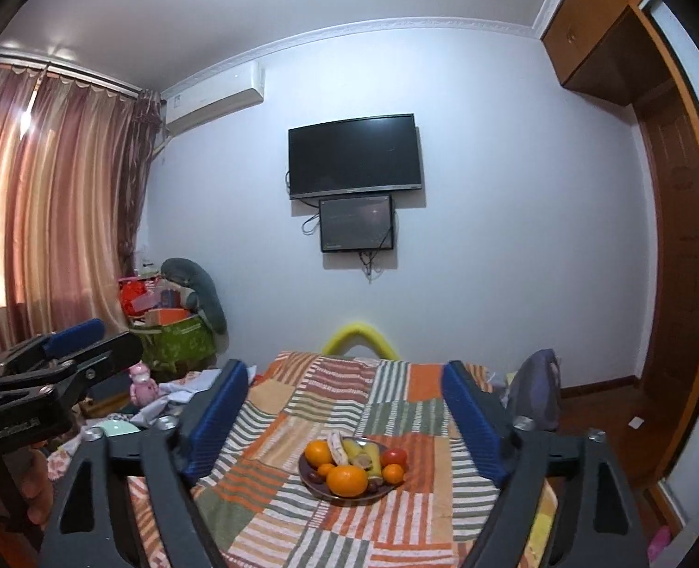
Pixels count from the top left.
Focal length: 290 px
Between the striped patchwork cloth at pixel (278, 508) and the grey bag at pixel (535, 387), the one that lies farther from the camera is the grey bag.
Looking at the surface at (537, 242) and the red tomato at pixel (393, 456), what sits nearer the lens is the red tomato at pixel (393, 456).
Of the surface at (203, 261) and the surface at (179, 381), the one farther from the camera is the surface at (203, 261).
